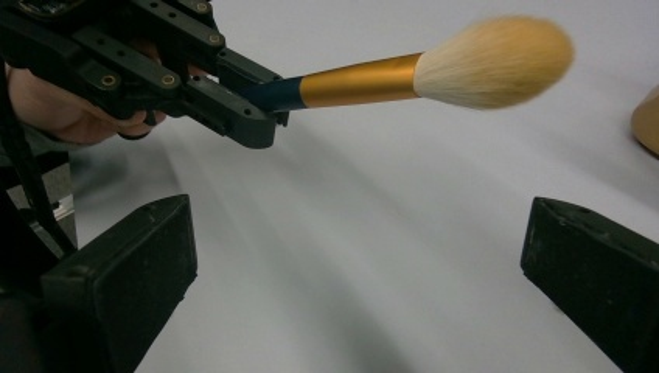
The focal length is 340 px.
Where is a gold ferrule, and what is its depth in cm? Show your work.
Location: (378, 81)
Opposite edges: (358, 63), (365, 102)
Size in the image = sqrt((365 - 358)**2 + (102 - 63)**2) = 40 px
Actual size ~ 1.3 cm
Depth = focal length * actual size / size in the image = 340 * 1.3 / 40 = 11.1 cm
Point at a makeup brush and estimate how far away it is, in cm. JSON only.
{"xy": [502, 61], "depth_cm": 8.1}
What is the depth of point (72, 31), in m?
0.14
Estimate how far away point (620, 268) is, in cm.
6.1
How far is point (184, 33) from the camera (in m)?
0.16
